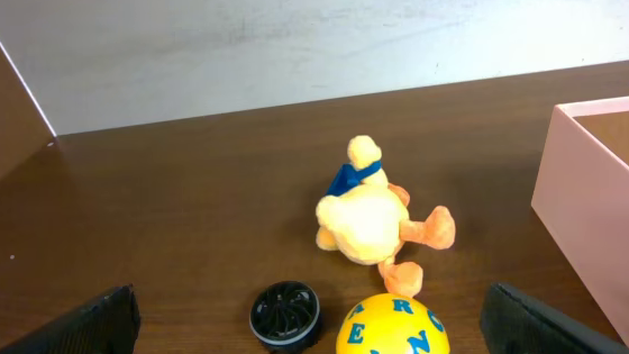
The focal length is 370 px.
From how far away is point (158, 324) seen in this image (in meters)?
0.299

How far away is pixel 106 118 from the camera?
66.3 cm

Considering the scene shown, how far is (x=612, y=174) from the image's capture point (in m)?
0.228

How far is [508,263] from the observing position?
0.295 metres

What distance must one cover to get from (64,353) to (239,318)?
9.37 inches

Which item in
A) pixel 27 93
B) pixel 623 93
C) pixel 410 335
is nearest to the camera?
pixel 410 335

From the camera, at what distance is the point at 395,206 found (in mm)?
299

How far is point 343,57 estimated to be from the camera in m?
0.581

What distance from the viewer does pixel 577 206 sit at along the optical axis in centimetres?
27.1

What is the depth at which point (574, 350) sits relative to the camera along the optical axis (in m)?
0.064

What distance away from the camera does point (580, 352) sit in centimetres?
6.2

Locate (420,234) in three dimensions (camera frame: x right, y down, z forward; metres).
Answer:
(0.081, 0.044, 0.279)

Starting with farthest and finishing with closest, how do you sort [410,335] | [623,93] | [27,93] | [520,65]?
[27,93] → [520,65] → [623,93] → [410,335]

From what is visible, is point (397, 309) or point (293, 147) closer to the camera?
point (397, 309)

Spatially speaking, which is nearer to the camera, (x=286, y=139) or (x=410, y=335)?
(x=410, y=335)

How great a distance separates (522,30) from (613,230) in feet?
1.393

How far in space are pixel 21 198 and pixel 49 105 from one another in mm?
224

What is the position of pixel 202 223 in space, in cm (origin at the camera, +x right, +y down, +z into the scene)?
(-12.3, 5.1, 40.1)

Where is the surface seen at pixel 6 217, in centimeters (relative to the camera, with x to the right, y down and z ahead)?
(-40.9, 5.4, 47.6)

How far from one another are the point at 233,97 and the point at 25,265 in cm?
37.6

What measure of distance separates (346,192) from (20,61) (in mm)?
640

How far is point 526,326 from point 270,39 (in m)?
0.563

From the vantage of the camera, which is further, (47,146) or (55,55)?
(47,146)
